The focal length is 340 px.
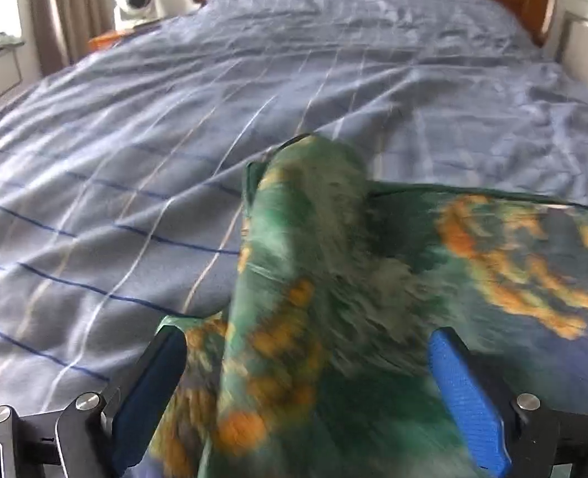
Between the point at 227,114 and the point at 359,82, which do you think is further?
the point at 359,82

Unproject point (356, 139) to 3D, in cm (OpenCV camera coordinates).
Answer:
(6.0, -9.5, 31.6)

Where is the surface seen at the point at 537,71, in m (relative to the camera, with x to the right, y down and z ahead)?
(0.731, -0.509, 0.751)

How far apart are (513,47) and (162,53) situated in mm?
1158

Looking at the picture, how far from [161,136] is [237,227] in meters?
0.151

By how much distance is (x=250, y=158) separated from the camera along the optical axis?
27.8cm

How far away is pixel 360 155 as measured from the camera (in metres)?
0.303

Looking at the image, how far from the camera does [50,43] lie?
131.6cm

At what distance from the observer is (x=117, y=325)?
0.174 meters

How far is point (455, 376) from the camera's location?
0.281 ft

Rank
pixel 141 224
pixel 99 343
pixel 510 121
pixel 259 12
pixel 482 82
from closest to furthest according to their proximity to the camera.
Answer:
pixel 99 343 < pixel 141 224 < pixel 510 121 < pixel 482 82 < pixel 259 12

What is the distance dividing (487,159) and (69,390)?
1.387 feet

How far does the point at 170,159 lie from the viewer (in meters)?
0.279

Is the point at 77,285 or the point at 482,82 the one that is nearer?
the point at 77,285

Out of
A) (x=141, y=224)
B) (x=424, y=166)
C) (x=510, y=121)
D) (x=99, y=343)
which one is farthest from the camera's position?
(x=510, y=121)

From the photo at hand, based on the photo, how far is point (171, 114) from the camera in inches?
13.58

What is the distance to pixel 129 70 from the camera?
1.629ft

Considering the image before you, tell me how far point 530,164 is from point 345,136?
241mm

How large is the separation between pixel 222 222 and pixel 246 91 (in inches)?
9.69

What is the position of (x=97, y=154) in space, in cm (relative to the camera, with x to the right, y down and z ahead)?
(-19.1, -8.2, 28.5)

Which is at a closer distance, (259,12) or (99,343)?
(99,343)

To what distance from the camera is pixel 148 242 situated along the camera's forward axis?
21.5cm

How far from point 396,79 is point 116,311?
1.637 feet
